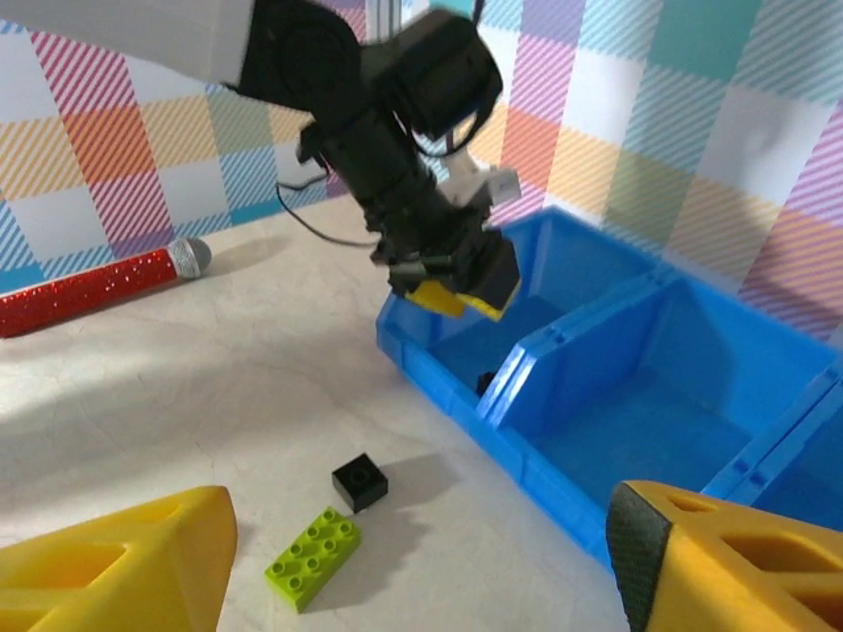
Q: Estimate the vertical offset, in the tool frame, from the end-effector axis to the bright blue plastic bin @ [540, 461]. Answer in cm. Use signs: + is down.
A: 18.7
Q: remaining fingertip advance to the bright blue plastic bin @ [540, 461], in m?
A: 0.224
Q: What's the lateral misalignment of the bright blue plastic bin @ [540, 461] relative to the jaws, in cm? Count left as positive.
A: -8.9
